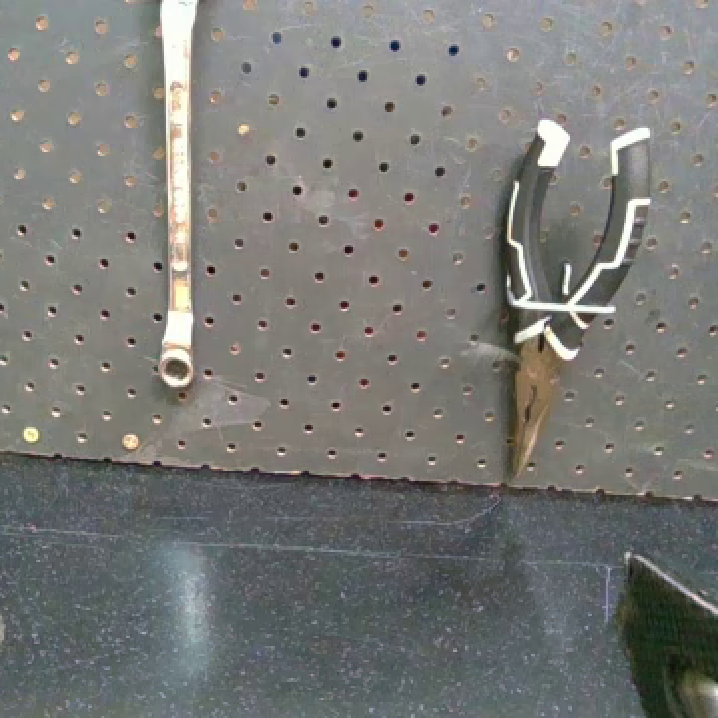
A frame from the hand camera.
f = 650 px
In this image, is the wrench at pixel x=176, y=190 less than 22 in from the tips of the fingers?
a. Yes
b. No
a. Yes
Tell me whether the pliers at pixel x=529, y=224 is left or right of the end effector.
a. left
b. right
b. right
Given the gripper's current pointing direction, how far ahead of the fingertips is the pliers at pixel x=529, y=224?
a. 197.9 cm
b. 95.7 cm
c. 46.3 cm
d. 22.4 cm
d. 22.4 cm
